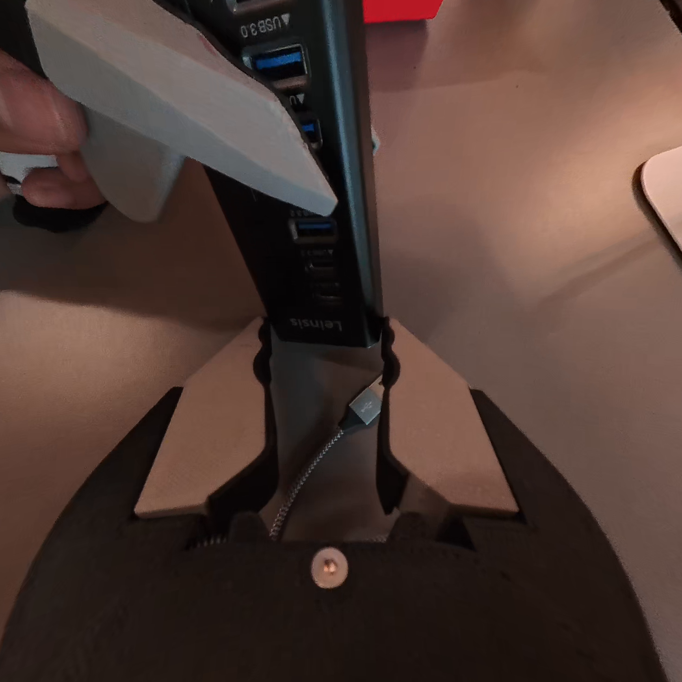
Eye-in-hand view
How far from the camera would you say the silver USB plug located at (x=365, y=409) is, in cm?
15.3cm
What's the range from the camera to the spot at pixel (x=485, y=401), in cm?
9.0cm
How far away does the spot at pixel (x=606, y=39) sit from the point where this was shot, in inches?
10.5in
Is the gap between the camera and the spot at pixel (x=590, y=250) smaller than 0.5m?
yes
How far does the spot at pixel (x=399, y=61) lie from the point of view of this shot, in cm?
22.4cm
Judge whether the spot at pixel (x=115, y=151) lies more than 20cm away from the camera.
no
